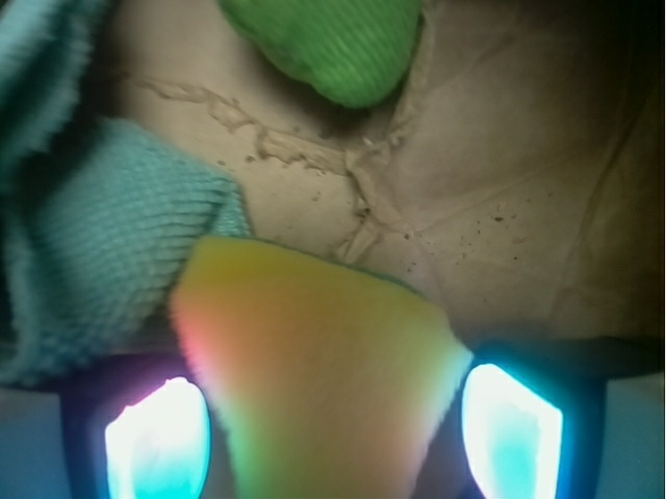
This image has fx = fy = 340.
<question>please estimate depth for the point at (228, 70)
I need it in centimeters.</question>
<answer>7.6</answer>
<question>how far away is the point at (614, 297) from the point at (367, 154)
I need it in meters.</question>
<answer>0.067</answer>
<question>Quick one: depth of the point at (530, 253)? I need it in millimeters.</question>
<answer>76</answer>
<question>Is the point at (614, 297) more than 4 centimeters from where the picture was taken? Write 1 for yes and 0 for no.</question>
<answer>1</answer>
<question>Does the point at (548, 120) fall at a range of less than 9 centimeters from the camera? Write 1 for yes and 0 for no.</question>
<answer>1</answer>
